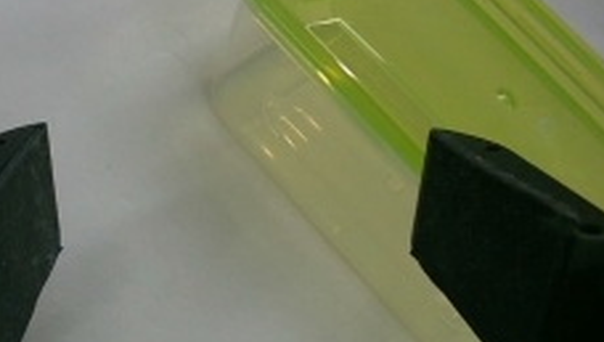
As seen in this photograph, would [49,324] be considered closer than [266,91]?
Yes

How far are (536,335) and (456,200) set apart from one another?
24 mm

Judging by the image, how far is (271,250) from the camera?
0.520ft

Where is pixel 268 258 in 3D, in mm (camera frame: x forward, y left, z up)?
(157, 10, -24)

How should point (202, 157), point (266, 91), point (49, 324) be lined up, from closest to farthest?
point (49, 324) → point (202, 157) → point (266, 91)

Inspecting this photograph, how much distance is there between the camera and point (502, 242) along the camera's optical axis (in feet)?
0.291

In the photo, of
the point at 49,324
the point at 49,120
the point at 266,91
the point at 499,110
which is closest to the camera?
the point at 49,324

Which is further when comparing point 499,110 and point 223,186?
point 499,110

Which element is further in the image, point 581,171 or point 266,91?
point 581,171

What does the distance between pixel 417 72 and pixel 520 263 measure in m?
0.147

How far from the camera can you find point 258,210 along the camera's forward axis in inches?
6.44

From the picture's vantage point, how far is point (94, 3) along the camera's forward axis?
0.554 feet

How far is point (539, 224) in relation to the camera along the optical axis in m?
0.083

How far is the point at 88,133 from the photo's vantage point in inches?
5.71

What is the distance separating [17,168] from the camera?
0.080m

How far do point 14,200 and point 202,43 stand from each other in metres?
0.118

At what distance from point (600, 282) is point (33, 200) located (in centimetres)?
7.9

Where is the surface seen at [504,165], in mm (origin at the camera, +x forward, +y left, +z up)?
(92, -29, 1)

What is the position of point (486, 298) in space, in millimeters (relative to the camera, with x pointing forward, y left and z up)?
(91, -27, -19)

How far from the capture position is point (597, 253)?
78 mm

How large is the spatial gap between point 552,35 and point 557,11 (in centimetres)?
12.2

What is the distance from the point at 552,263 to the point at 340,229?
10.0 cm

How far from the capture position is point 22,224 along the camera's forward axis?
0.080 m
